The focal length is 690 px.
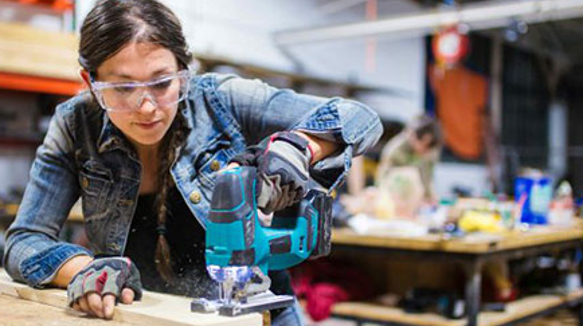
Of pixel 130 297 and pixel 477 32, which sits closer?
pixel 130 297

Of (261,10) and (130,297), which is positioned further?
(261,10)

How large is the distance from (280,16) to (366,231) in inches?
239

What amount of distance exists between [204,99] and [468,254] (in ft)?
5.23

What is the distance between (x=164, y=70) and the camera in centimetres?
128

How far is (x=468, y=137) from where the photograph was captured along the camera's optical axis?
11.9 m

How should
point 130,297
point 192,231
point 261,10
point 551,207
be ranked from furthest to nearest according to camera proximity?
point 261,10 → point 551,207 → point 192,231 → point 130,297

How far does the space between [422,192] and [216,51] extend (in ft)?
12.6

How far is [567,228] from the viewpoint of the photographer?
140 inches

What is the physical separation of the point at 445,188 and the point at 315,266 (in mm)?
8384

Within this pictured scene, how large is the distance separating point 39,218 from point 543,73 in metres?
14.8

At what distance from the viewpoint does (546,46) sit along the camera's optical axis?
542 inches

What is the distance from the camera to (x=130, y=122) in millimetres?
1299

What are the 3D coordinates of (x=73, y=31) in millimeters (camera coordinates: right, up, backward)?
(-1653, 997, -5226)

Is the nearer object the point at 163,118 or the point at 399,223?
the point at 163,118

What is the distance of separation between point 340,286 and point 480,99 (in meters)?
9.68

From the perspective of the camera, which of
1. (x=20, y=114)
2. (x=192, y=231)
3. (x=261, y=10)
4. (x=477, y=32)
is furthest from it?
(x=477, y=32)

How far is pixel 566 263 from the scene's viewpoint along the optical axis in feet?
13.5

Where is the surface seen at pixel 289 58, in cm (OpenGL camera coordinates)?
(-3, 135, -886)

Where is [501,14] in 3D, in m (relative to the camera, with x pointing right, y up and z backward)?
(2.11, 1.50, -6.87)

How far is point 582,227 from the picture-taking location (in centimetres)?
368

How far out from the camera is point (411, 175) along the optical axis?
4164mm

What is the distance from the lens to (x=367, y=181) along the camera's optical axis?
853cm
